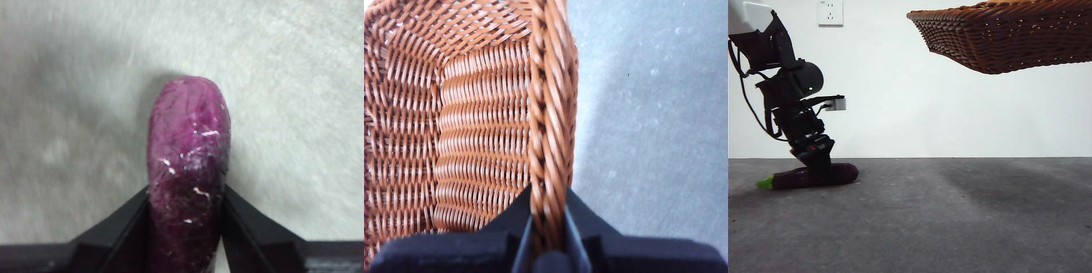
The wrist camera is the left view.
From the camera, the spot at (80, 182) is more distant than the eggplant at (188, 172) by 0.06 m.
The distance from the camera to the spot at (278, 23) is 0.16 m.
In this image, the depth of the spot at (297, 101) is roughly 0.15 m.
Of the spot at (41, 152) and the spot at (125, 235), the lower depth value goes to the spot at (125, 235).
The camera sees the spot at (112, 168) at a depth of 0.15 m.
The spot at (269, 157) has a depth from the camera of 0.15 m.
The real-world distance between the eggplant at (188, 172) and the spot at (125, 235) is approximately 0.03 m.
